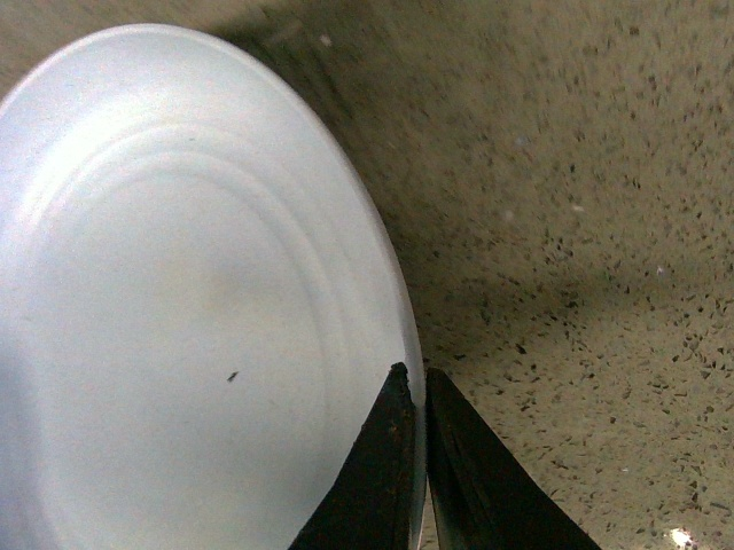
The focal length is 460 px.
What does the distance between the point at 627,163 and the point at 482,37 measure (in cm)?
6.7

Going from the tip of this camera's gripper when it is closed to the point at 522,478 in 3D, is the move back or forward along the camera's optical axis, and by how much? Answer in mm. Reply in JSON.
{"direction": "back", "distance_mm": 31}

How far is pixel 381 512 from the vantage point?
6.2 cm

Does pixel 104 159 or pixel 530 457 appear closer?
pixel 530 457

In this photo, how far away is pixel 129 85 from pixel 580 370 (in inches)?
6.83

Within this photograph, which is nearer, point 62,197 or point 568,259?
point 568,259

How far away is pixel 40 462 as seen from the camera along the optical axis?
0.564 ft

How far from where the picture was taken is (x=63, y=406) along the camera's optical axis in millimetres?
170

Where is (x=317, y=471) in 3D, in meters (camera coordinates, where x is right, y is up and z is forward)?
(-0.014, -0.052, 0.124)

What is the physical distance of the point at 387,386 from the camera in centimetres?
9.1

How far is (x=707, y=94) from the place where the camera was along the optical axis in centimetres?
14.3

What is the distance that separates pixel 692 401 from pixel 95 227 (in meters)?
0.210

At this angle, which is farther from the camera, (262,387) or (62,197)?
(62,197)

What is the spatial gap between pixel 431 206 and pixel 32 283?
0.160 m

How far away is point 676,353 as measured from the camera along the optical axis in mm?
138

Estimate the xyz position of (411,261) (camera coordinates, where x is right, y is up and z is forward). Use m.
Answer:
(0.015, 0.006, 0.158)

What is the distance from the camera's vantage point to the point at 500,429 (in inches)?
5.79

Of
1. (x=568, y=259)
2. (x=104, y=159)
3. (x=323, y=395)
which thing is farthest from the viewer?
(x=104, y=159)

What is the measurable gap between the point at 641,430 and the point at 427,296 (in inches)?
3.04

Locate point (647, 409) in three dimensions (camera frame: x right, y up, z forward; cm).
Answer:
(8.6, -4.0, 13.8)

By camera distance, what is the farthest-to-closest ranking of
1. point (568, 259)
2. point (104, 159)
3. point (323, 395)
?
point (104, 159) → point (568, 259) → point (323, 395)

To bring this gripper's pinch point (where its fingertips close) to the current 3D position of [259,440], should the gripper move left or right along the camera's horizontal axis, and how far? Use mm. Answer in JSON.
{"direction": "left", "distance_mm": 39}

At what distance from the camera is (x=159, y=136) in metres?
0.156

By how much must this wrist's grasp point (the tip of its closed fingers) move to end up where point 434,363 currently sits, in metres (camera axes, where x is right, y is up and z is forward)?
(0.014, -0.005, 0.051)

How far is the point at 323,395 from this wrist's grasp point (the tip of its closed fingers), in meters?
0.035

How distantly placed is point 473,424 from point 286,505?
72 mm

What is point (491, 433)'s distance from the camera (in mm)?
78
